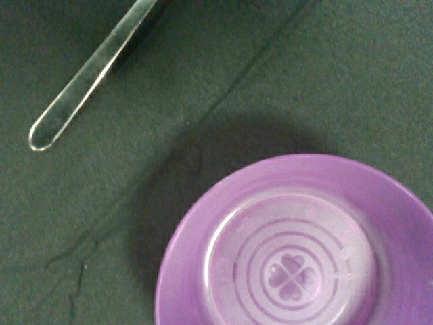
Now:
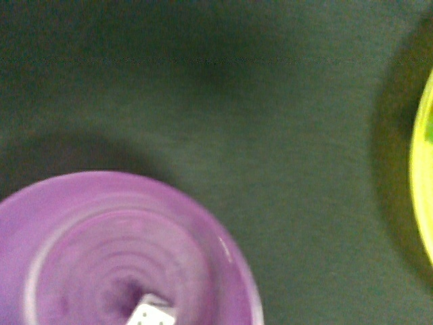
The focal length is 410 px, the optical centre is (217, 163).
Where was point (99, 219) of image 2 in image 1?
[278, 198]
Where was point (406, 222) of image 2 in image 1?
out of view
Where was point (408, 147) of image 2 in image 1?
out of view
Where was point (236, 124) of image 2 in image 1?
[422, 133]
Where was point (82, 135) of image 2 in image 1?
[274, 118]
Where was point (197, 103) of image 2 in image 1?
[387, 106]
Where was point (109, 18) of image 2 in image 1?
[319, 14]
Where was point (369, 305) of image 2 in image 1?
out of view
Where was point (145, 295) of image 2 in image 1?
[311, 276]
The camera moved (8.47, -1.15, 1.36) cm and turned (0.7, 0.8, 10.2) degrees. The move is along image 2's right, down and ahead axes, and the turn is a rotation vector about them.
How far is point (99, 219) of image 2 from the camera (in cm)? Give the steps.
Same point in image 1: (278, 198)
Lens distortion: small
Without the rotation = (278, 198) rotated by (-0.7, -0.8, -10.2) degrees = (278, 192)
Disparity in x = 278 - 99 = 179 px
Pixels from centre = 278 - 217 = 61 px
Depth = (focal length × move right - pixels from centre × move ahead) / disparity = (410 × 8.47 - 61 × 1.36) / 179 = (3472.7 - 82.96) / 179 = 3389.74 / 179 = 18.9 cm
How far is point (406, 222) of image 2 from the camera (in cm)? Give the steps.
Same point in image 1: out of view, so can't triangulate
Estimated depth ≈ 18.9 cm
